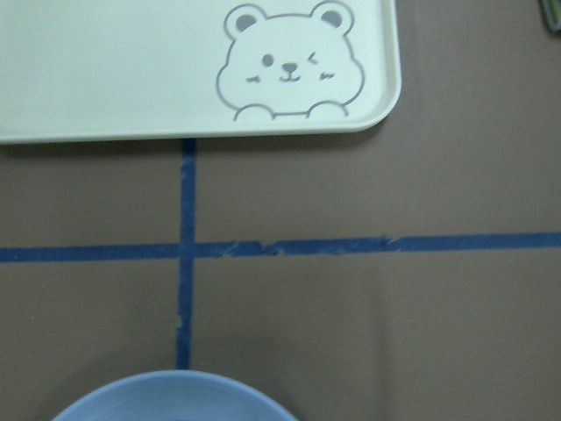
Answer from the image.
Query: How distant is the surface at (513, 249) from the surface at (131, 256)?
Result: about 24.7 centimeters
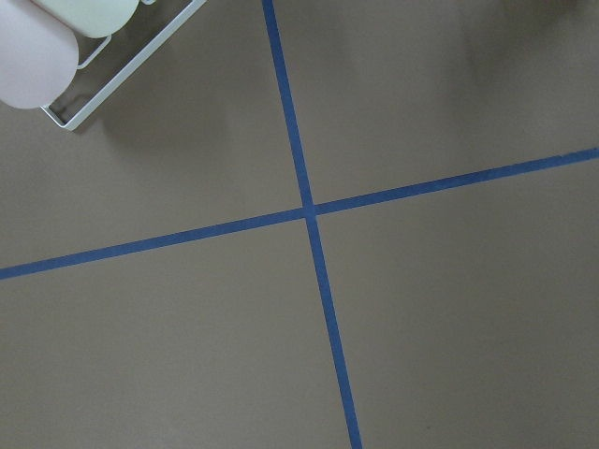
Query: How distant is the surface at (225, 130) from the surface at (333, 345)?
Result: about 22.3 centimeters
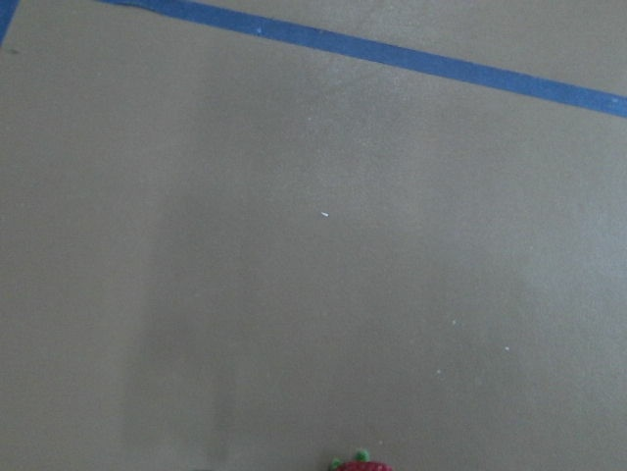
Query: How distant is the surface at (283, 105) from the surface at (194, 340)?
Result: about 10.5 centimeters
